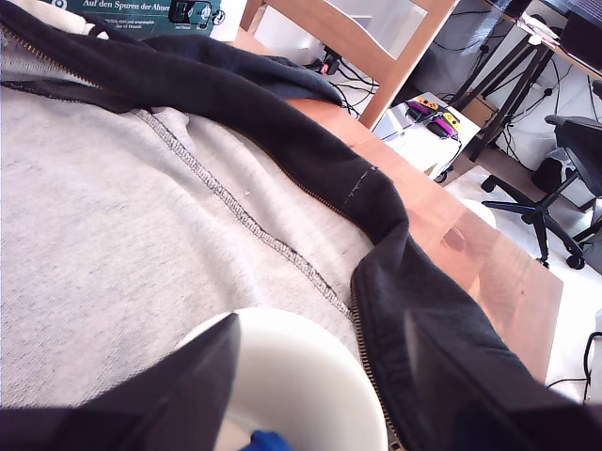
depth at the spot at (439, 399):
10 centimetres.
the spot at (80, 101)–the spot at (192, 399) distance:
27 centimetres.
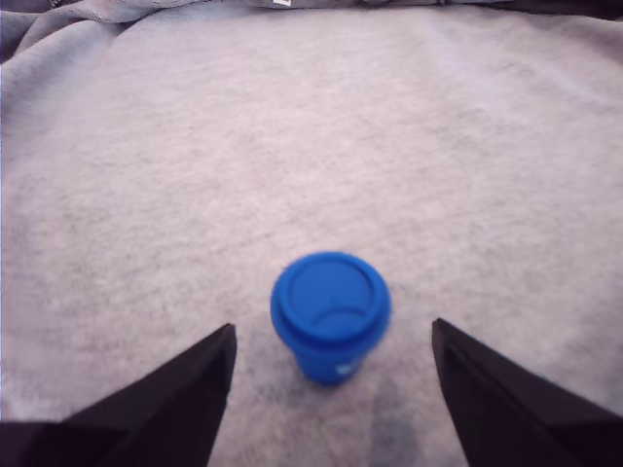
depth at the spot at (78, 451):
6 centimetres.
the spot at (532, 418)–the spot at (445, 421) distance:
9 centimetres.
